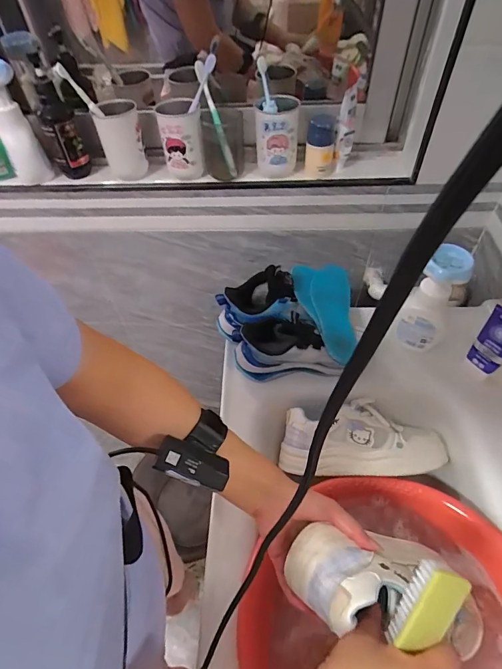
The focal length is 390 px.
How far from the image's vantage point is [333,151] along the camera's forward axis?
70.0 cm

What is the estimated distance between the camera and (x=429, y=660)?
12.18 inches

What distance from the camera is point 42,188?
29.78 inches

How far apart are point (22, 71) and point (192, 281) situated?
0.512 meters

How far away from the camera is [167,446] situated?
1.209ft

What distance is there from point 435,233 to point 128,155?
0.757 metres

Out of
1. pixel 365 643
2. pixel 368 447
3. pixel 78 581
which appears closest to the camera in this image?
pixel 78 581

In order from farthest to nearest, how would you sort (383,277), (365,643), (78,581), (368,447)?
1. (383,277)
2. (368,447)
3. (365,643)
4. (78,581)

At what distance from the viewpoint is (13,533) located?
0.715ft

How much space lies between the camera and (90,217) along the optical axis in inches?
30.95

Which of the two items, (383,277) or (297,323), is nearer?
(297,323)

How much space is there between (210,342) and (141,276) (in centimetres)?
28.3

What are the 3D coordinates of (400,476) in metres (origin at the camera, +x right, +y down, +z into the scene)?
(0.218, 0.207, 0.567)

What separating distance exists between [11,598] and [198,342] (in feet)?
2.964

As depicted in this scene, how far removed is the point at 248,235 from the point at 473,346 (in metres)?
0.466

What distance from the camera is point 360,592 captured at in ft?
1.122

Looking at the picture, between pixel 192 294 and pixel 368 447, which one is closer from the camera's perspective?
pixel 368 447

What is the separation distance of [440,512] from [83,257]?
2.761 ft

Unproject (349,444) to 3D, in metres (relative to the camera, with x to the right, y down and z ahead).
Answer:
(0.147, 0.163, 0.576)

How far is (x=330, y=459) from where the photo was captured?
57.6 cm

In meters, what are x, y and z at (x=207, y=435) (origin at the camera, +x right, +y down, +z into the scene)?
(-0.046, 0.106, 0.409)

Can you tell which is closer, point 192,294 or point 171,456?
point 171,456

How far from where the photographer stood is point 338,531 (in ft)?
1.344
